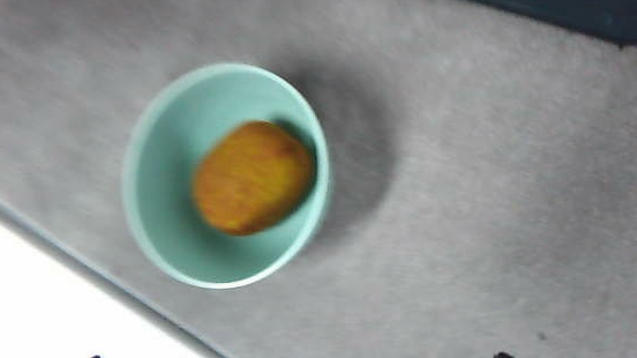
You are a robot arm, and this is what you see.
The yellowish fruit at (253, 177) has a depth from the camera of 28.1 centimetres.
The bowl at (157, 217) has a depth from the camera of 30.4 centimetres.
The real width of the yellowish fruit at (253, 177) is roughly 6.9 centimetres.
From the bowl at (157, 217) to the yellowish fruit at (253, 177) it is 6.6 centimetres.
